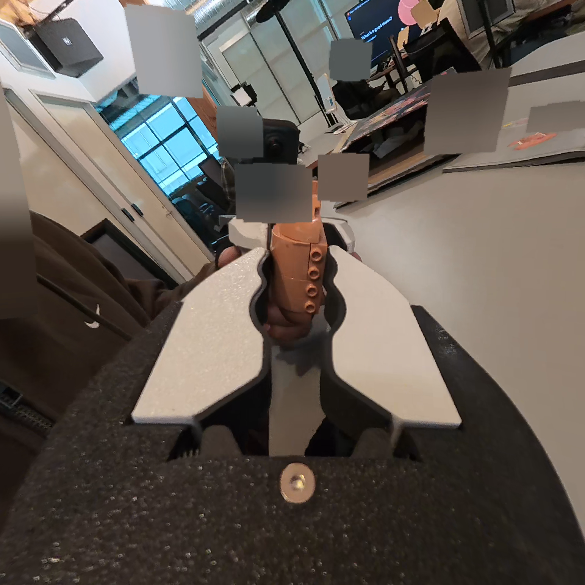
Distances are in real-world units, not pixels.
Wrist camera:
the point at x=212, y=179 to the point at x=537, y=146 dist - 256.6 cm.
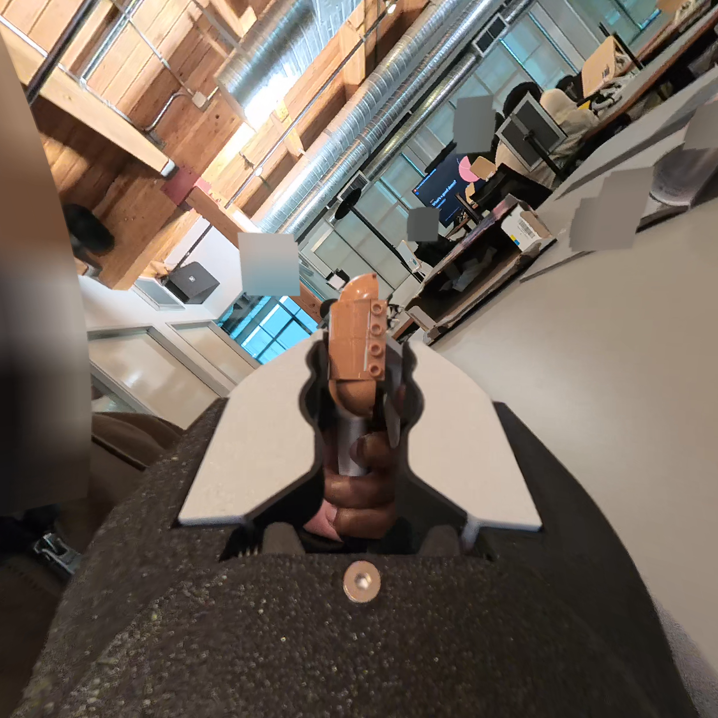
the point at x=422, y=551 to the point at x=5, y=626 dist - 22.2 cm.
